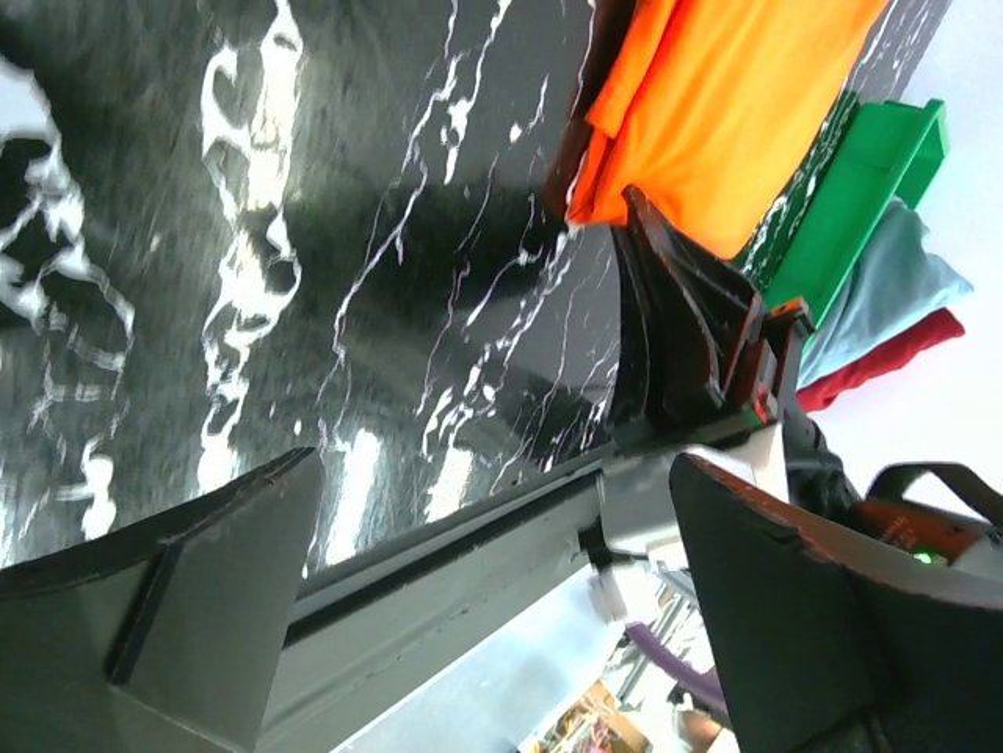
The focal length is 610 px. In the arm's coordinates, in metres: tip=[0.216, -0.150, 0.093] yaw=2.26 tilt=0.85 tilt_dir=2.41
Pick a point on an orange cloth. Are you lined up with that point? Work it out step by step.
Orange cloth: at (718, 93)
Going straight down, the gripper lands at: (292, 317)
Gap right in the image ≈ 0.208 m
Gap up in the image ≈ 0.027 m
Image right, in the arm's axes = (cos(yaw), sin(yaw)) = (cos(2.26), sin(2.26)) = (-0.636, 0.772)
Image up, in the arm's axes = (-sin(yaw), cos(yaw)) = (-0.772, -0.636)
Move = gap right × image right + gap up × image up = 0.208 × (-0.636, 0.772) + 0.027 × (-0.772, -0.636) = (-0.153, 0.143) m
New position = tip + move = (0.216, -0.150) + (-0.153, 0.143) = (0.063, -0.007) m
Distance to move = √((-0.153)² + 0.143²) = 0.209 m
Lined up (within 0.02 m)? 0.209 ≥ 0.02, so no
